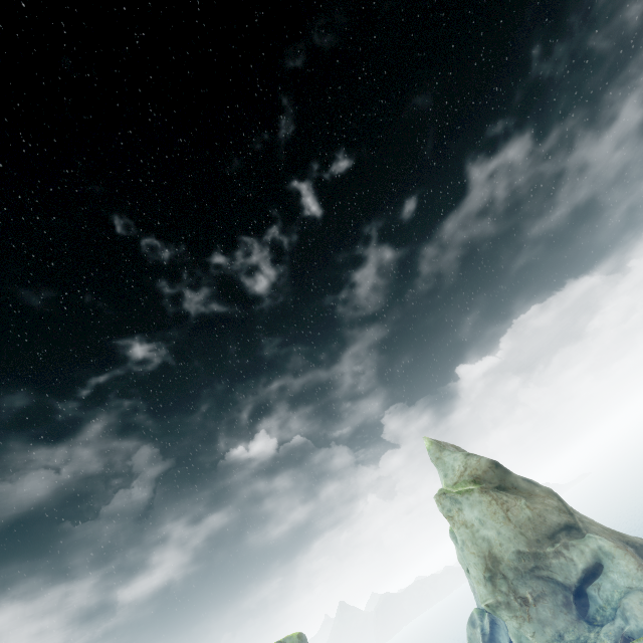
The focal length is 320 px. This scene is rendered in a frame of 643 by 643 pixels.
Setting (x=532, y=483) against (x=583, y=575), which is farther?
(x=532, y=483)

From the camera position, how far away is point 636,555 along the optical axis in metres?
27.9

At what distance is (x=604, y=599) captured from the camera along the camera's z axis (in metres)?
27.7

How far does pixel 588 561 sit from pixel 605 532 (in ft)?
12.0

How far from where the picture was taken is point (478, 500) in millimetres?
35719

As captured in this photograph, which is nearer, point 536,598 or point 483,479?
point 536,598

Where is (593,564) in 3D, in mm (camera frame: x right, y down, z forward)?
(24395, 21780, 28859)

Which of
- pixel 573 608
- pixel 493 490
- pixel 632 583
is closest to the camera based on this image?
pixel 632 583

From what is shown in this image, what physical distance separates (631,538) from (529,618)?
1215 centimetres

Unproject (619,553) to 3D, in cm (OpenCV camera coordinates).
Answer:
(2600, 2021, 2806)

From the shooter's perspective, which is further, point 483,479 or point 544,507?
point 483,479

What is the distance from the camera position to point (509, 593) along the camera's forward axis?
101 feet

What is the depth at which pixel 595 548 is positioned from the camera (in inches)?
1155

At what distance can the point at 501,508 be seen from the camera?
34.2 metres

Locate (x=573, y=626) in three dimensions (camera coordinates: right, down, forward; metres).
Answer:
(21.52, 26.07, 27.48)

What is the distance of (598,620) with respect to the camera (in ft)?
89.5

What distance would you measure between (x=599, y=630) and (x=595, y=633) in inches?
16.1

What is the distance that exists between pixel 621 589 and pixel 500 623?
21774 millimetres

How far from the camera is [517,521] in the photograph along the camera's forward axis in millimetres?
32906

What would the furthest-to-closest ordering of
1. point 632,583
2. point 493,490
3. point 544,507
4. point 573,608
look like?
point 493,490
point 544,507
point 573,608
point 632,583

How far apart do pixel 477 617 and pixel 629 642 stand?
26469 millimetres

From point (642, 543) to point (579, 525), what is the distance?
15.3ft

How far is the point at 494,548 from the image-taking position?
32719 mm
